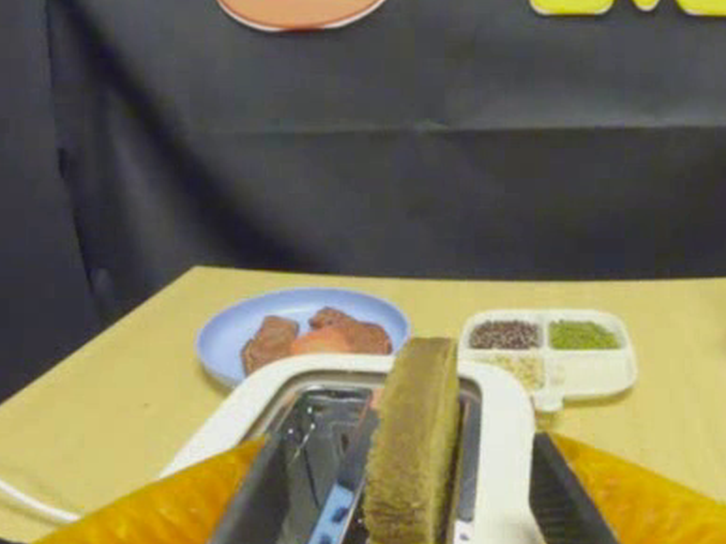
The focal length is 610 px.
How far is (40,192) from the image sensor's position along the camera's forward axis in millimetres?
773

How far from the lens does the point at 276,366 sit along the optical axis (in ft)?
0.88

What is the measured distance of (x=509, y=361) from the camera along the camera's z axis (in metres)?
0.52

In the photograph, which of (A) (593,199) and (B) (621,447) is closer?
(B) (621,447)

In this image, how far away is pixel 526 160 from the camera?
30.19 inches

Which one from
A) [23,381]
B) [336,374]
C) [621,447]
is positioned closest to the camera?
[336,374]

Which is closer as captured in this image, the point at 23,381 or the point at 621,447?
the point at 621,447

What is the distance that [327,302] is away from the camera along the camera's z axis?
65.4 cm

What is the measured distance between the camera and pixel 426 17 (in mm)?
722

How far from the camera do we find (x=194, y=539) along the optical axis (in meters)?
0.10

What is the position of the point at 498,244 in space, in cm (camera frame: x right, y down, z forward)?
(18.5, -4.1, 81.8)

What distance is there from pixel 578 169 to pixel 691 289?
0.25 metres

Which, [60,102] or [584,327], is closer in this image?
[584,327]

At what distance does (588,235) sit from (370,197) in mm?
307

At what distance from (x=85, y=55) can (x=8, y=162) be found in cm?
21.3

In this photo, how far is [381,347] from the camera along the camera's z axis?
1.794 feet

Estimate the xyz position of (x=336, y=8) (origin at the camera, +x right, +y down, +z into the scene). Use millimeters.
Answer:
(-43, -399, 736)

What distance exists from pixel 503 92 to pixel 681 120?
0.827 ft

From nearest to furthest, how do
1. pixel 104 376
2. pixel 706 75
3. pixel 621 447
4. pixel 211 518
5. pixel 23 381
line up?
pixel 211 518, pixel 621 447, pixel 104 376, pixel 706 75, pixel 23 381

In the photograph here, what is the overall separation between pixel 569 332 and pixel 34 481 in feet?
1.65

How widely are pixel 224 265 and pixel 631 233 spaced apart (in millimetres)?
595

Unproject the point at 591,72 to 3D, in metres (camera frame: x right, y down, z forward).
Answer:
(0.299, -0.295, 0.711)

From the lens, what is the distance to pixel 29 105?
0.72 meters
